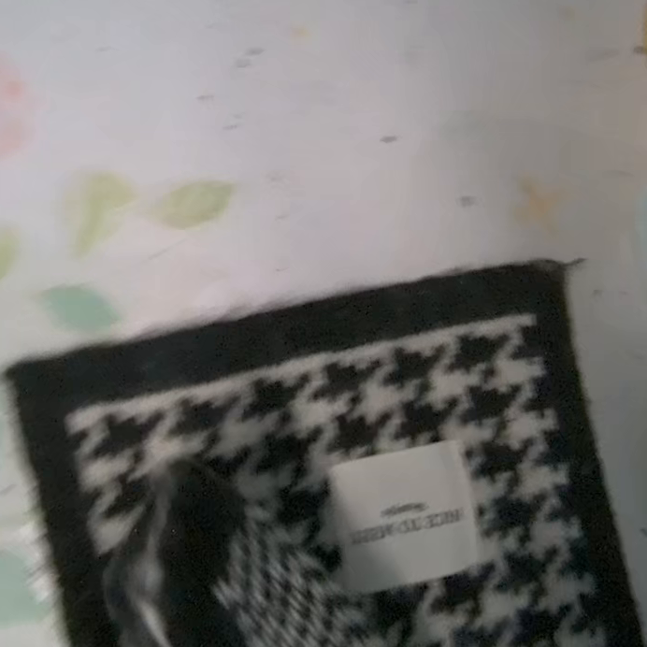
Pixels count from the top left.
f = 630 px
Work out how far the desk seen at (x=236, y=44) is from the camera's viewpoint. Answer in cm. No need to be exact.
Around 25 cm.
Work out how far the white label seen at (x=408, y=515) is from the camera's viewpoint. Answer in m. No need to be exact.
Its depth is about 0.22 m.
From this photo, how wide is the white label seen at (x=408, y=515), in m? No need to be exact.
Around 0.05 m across.
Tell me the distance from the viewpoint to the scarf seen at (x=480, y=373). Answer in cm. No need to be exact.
It's roughly 23 cm from the lens.
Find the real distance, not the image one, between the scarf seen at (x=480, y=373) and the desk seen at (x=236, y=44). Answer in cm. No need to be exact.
Best guess: 15 cm.
